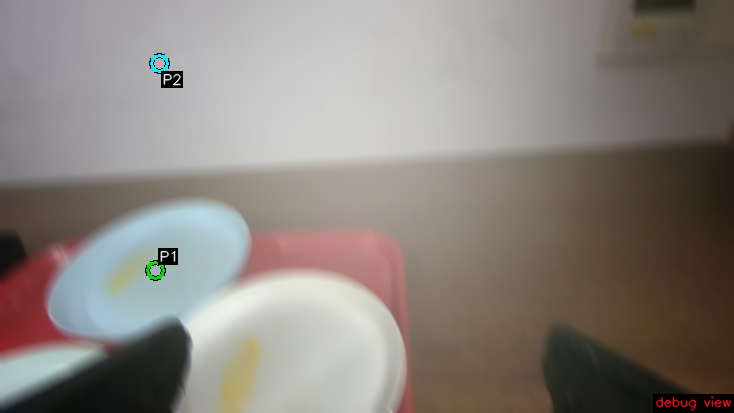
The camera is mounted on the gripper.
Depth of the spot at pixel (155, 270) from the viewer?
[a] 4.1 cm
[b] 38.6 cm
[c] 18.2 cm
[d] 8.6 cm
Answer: [b]
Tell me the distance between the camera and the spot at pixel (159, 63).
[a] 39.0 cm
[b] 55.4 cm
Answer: [b]
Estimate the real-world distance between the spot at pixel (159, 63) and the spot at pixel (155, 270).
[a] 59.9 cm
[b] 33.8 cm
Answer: [b]
